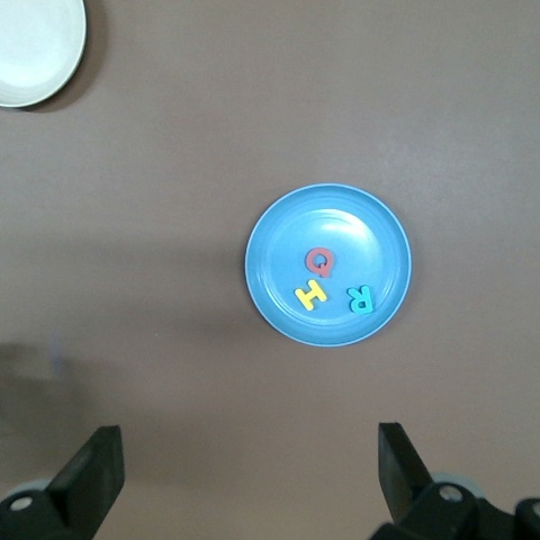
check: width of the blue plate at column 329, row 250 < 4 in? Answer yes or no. No.
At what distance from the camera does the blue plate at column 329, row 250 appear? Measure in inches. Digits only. 21.1
